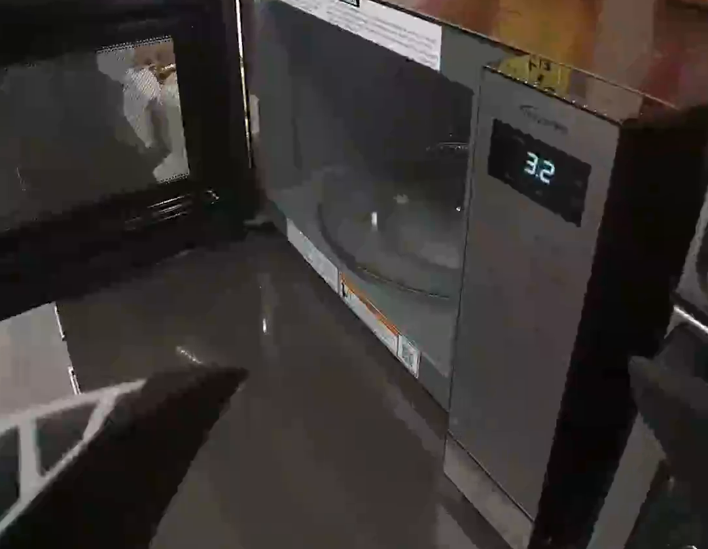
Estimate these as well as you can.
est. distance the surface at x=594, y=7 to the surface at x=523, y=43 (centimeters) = 13.6
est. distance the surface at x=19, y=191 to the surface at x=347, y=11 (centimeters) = 34.6
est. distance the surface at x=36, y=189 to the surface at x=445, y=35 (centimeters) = 41.9
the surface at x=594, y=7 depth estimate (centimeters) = 41.3
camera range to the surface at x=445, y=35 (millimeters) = 361
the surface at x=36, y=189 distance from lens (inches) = 23.2
